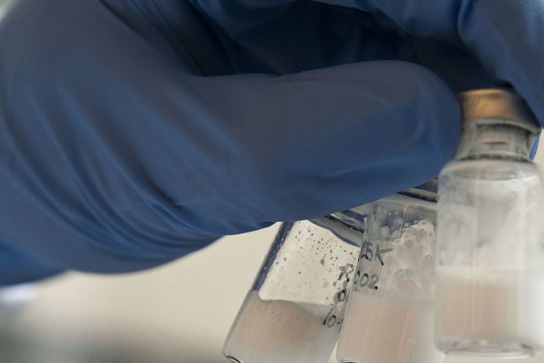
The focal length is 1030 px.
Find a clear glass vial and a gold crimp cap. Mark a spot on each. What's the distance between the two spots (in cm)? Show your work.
Clear glass vial: at (492, 234), depth ≈ 15.4 cm
Gold crimp cap: at (498, 108), depth ≈ 15.8 cm
Offset in the image plane ≈ 1.9 cm
Depth offset = 15.8 - 15.4 = 0.4 cm
Total distance = sqrt(offset in the image plane^2 + depth offset^2) = sqrt(1.9^2 + 0.4^2) = 1.9 cm
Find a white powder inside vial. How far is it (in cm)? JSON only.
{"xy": [490, 308], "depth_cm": 14.9}
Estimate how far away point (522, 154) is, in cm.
15.8
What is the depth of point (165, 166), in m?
0.190
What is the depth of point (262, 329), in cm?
18.7
